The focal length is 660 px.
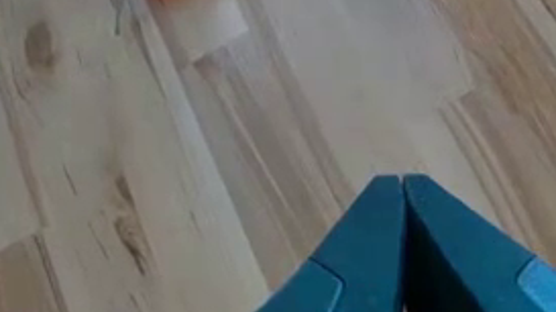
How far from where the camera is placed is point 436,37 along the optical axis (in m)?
0.321

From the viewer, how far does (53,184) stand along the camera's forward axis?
1.158 feet

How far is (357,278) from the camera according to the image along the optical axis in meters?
0.071

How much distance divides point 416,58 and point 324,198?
0.271ft

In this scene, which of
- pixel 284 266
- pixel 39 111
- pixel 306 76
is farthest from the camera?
pixel 39 111

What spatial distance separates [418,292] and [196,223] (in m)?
0.242

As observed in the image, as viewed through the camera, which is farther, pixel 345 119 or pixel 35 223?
pixel 35 223

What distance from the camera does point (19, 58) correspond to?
385 millimetres

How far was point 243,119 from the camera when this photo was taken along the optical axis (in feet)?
1.100

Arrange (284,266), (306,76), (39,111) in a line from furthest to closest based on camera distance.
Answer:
(39,111) > (306,76) > (284,266)

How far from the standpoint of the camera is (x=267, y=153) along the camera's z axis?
326 millimetres

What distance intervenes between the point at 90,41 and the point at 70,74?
21 mm

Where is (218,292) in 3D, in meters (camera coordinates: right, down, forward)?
(-0.026, 0.061, 0.311)

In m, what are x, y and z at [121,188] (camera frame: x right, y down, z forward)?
(-0.077, 0.015, 0.341)

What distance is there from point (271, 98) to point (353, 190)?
6.4 centimetres

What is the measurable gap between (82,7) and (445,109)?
21.5 centimetres

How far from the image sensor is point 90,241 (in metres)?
0.337

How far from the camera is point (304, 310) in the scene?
0.214 ft

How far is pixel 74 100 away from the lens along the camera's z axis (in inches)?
14.39

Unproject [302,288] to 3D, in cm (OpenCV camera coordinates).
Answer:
(0.3, 1.3, 7.0)

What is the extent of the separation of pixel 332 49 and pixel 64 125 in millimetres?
148

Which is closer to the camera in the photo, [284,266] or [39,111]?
[284,266]
